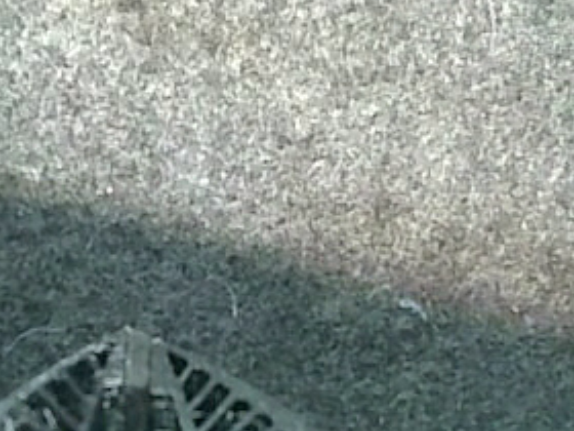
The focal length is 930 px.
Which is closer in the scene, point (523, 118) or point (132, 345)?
point (132, 345)

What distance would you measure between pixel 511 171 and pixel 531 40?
0.023 meters

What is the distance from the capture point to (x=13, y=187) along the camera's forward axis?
142 mm

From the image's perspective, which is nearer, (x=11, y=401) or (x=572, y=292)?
(x=11, y=401)

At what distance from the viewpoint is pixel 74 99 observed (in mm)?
146

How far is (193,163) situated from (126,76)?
18mm

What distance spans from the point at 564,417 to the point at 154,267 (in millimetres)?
66

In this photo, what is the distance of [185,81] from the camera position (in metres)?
0.149

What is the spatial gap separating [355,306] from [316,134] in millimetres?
28

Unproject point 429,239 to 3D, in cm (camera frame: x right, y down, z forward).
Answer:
(2.2, 0.4, 15.0)

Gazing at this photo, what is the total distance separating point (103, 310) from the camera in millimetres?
140

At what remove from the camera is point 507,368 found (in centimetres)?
14.9

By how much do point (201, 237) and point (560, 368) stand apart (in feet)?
0.193

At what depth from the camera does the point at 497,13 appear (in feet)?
0.525

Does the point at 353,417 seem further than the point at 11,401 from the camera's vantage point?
Yes

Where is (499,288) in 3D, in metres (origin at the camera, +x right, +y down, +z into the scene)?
(0.033, 0.011, 0.151)

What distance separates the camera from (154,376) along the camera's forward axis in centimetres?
11.9

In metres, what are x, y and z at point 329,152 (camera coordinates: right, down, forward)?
(0.007, -0.010, 0.151)

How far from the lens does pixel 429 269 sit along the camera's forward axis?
15.0 cm

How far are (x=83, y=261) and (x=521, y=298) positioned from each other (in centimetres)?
6.9

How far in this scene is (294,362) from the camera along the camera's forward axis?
143 mm
